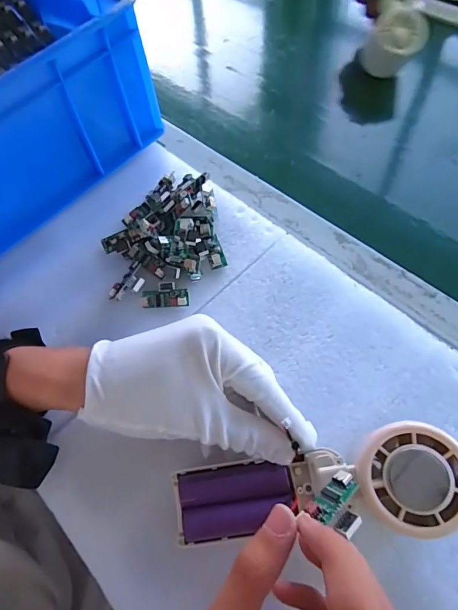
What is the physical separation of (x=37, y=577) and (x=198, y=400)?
0.207 m

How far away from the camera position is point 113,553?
0.253 meters

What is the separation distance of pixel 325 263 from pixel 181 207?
13.2cm

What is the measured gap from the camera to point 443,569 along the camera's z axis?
23.7 centimetres

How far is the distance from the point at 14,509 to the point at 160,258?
26.6 cm

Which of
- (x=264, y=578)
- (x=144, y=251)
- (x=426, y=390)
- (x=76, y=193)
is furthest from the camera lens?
(x=76, y=193)

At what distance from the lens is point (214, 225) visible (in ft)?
1.210

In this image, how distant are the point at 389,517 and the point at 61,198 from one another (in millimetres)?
371

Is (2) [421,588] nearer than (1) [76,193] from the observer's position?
Yes

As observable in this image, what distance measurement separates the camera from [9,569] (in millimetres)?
282

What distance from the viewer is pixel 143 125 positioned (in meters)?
0.424

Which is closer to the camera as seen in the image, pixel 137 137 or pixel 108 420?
pixel 108 420

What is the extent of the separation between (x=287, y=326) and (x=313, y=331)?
0.020m

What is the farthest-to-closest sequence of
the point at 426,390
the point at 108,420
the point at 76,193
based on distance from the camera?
1. the point at 76,193
2. the point at 426,390
3. the point at 108,420

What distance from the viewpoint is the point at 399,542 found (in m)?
0.242

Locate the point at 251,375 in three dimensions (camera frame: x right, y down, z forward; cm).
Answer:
(1.3, 4.1, 23.5)

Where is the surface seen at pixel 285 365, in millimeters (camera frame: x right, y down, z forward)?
(41, 45, 303)

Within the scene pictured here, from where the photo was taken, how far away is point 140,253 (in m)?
0.350

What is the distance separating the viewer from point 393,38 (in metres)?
0.496

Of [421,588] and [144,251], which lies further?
[144,251]

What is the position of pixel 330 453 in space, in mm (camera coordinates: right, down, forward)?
(60, 88, 243)

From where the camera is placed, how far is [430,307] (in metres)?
0.357

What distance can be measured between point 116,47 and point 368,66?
13.31 inches
